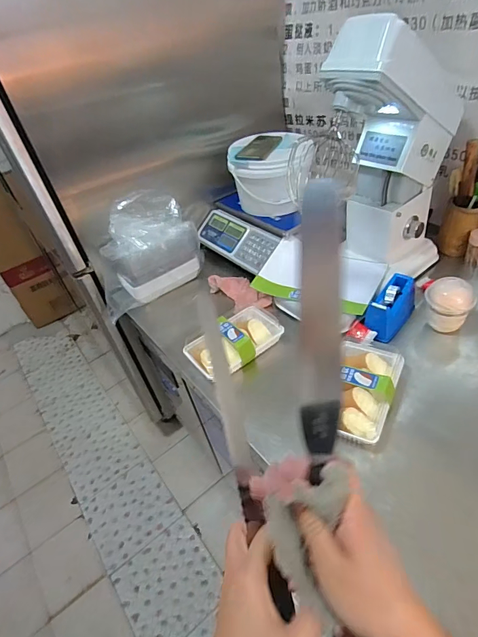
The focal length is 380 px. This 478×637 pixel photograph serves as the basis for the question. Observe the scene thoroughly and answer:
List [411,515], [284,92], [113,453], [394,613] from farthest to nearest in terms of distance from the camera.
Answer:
[113,453], [284,92], [411,515], [394,613]

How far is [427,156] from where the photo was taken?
2.677 ft

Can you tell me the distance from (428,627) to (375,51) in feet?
2.467

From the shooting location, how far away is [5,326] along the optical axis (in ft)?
7.432

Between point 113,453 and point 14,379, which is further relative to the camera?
point 14,379

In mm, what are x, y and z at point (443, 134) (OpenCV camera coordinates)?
(432, -388, 808)

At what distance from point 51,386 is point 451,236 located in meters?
1.863

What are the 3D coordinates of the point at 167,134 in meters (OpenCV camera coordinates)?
(-0.270, -0.692, 1.439)

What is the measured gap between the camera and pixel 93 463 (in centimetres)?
157.9

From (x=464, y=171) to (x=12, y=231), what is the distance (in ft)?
6.872

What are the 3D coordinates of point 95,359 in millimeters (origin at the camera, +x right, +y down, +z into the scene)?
(-770, 220, 2049)

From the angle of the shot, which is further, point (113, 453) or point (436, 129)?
point (113, 453)

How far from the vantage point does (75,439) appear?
66.39 inches

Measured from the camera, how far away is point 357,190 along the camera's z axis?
0.908 meters

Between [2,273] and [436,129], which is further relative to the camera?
[2,273]

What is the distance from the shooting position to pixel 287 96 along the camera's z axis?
1.154m

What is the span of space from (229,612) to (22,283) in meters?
2.209

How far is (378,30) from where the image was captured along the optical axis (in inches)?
24.61

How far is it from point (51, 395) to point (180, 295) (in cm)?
118.2

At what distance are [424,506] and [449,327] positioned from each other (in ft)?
1.189

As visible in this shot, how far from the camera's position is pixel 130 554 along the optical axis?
1305 millimetres

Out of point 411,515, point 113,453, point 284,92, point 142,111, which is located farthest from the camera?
point 113,453

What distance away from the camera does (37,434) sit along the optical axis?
172.8 cm
